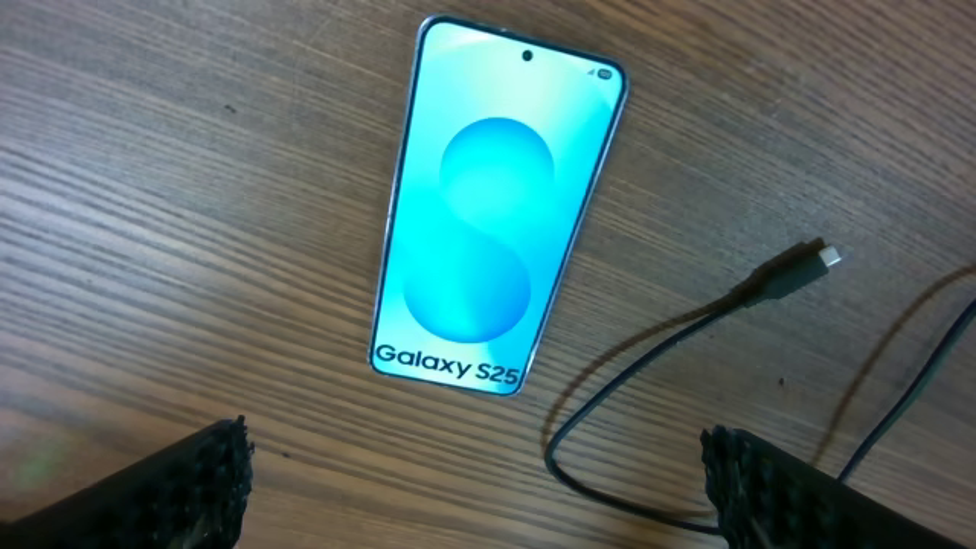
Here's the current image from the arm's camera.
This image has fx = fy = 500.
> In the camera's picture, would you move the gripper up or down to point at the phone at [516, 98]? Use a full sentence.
Pointing the TCP at the phone at [516, 98] means moving it in the image up.
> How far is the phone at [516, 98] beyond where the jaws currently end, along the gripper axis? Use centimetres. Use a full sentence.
Looking down the gripper's axis, the fingertips are behind the phone at [516, 98] by 10.6 centimetres.
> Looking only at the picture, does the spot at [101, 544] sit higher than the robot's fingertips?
No.
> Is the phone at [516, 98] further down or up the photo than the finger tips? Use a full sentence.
In the photo, the phone at [516, 98] appears further up.
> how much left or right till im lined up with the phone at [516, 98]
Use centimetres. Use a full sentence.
Relative to the jaws, the side-to-side position of the phone at [516, 98] is 1.0 centimetres right.
